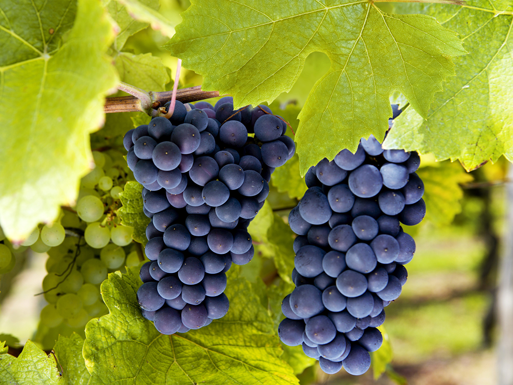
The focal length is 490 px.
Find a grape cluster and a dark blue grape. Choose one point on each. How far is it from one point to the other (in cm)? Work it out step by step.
Grape cluster: at (350, 254), depth ≈ 21.3 cm
Dark blue grape: at (306, 301), depth ≈ 21.4 cm
Offset in the image plane ≈ 2.8 cm
Depth offset = 21.4 - 21.3 = 0.1 cm
Total distance = √(offset in the image plane² + depth offset²) = √(2.8² + 0.1²) = 2.8 cm
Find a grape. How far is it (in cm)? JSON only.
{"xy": [365, 181], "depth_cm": 21.8}
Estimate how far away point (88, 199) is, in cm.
25.3
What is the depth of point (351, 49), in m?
0.214
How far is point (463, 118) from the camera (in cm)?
22.7
